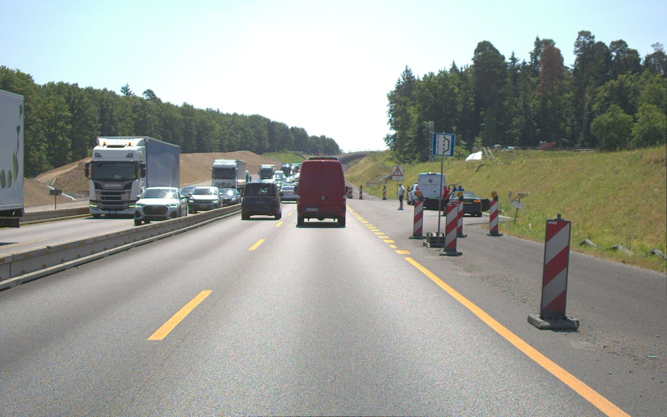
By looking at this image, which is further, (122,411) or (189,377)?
(189,377)

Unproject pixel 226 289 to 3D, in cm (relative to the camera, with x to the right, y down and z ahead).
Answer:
(-161, 130, 1831)

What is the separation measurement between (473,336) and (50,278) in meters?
9.51

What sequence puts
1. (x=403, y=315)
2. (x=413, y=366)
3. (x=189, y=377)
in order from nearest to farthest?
(x=189, y=377) → (x=413, y=366) → (x=403, y=315)

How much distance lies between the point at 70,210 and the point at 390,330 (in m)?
42.3

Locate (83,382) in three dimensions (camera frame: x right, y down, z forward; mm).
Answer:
(-1987, 1415, 9532)

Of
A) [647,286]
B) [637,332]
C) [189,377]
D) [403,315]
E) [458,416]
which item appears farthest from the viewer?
[647,286]

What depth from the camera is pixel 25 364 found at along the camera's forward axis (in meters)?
10.5

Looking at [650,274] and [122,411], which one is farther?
[650,274]

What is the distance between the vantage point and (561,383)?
956 cm

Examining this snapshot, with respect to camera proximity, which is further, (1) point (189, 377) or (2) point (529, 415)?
(1) point (189, 377)

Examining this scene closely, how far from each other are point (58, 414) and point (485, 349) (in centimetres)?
483

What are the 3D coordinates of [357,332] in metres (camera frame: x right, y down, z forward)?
(0.29, 1.38, 12.94)

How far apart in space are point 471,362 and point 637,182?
125ft

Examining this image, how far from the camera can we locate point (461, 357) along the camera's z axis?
11092mm

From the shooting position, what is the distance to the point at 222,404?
856 centimetres

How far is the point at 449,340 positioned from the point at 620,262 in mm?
15096

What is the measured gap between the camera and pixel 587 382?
9796mm

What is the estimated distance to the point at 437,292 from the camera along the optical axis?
59.4 feet

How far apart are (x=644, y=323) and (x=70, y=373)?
7.29 m

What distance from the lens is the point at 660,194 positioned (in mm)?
41887

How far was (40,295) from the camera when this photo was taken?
1708 cm

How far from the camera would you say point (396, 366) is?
34.3 ft
